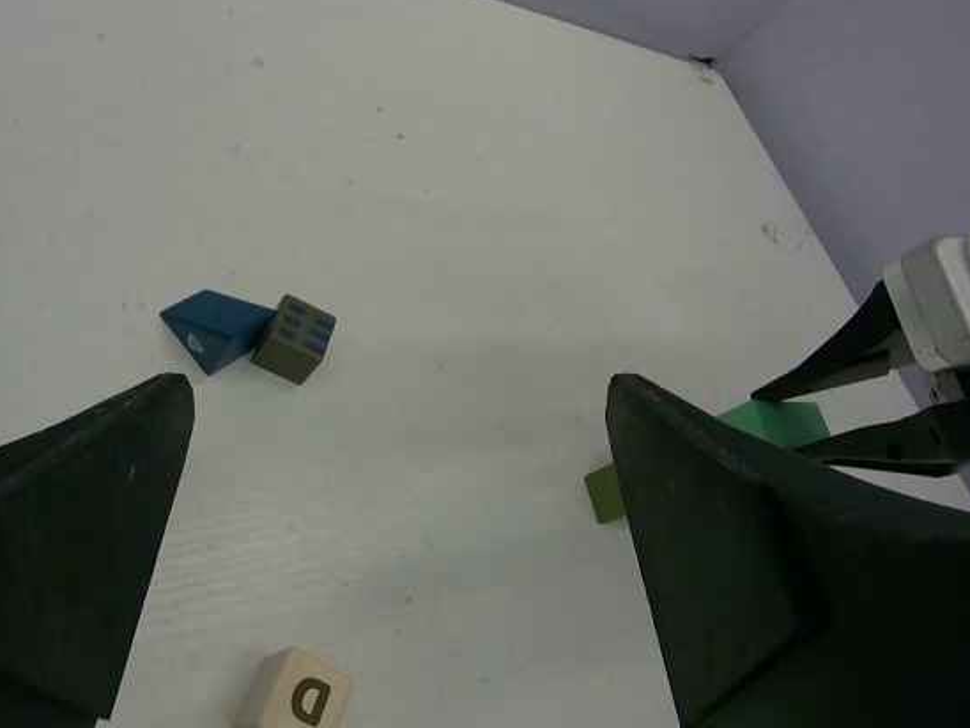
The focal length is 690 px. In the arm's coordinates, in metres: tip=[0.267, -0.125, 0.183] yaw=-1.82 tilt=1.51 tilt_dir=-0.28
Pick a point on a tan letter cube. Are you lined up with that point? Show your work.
Tan letter cube: at (300, 691)
Going straight down, the gripper lands at: (196, 622)
Gap right in the picture ≈ 0.039 m
Gap up in the picture ≈ -0.026 m
Picture right, in the arm's axes = (cos(yaw), sin(yaw)) = (cos(-1.82), sin(-1.82)) = (-0.247, -0.969)
Picture up, in the arm's axes = (-sin(yaw), cos(yaw)) = (0.969, -0.247)
Move = gap right * picture right + gap up * picture up = 0.039 * (-0.247, -0.969) + (-0.026) * (0.969, -0.247) = (-0.035, -0.031) m
Goal = tip + move = (0.267, -0.125) + (-0.035, -0.031) = (0.232, -0.156) m
Distance to move = sqrt((-0.035)^2 + (-0.031)^2) = 0.047 m
Lined up (within 0.02 m)? 0.047 >= 0.02, so no
